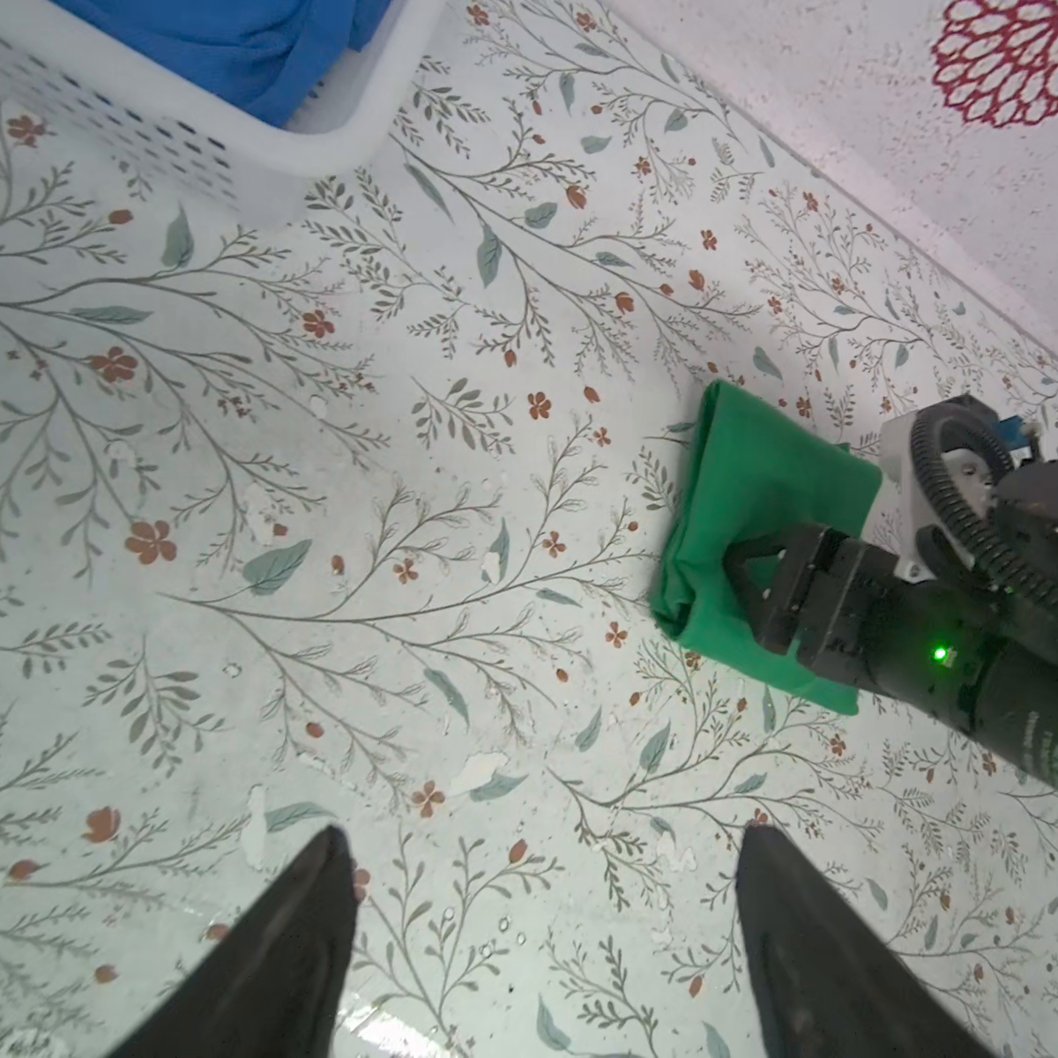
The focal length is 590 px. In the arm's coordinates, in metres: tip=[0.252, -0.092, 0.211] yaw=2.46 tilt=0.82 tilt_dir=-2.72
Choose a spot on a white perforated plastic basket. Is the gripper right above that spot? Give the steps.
White perforated plastic basket: pixel (18, 46)
Going straight down, the gripper lands at: (356, 749)
Offset right in the picture ≈ -0.127 m
Offset up in the picture ≈ 0.203 m
Picture right, in the arm's axes = (cos(yaw), sin(yaw)) = (cos(2.46), sin(2.46)) = (-0.777, 0.630)
Picture up, in the arm's axes = (-sin(yaw), cos(yaw)) = (-0.630, -0.777)
Move = offset right × picture right + offset up × picture up = -0.127 × (-0.777, 0.630) + 0.203 × (-0.630, -0.777) = (-0.029, -0.238) m
Target = tip + move = (0.252, -0.092) + (-0.029, -0.238) = (0.223, -0.330) m
Distance to move = √((-0.029)² + (-0.238)²) = 0.240 m
Lined up (within 0.02 m)? 0.240 ≥ 0.02, so no
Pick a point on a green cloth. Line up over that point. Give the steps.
Green cloth: pixel (771, 479)
Going straight down, the gripper lands at: (356, 749)
Offset right in the picture ≈ 0.241 m
Offset up in the picture ≈ 0.145 m
Picture right, in the arm's axes = (cos(yaw), sin(yaw)) = (cos(2.46), sin(2.46)) = (-0.777, 0.630)
Picture up, in the arm's axes = (-sin(yaw), cos(yaw)) = (-0.630, -0.777)
Move = offset right × picture right + offset up × picture up = 0.241 × (-0.777, 0.630) + 0.145 × (-0.630, -0.777) = (-0.279, 0.039) m
Target = tip + move = (0.252, -0.092) + (-0.279, 0.039) = (-0.027, -0.053) m
Distance to move = √((-0.279)² + 0.039²) = 0.282 m
Lined up to begin with (within 0.02 m)? 0.282 ≥ 0.02, so no
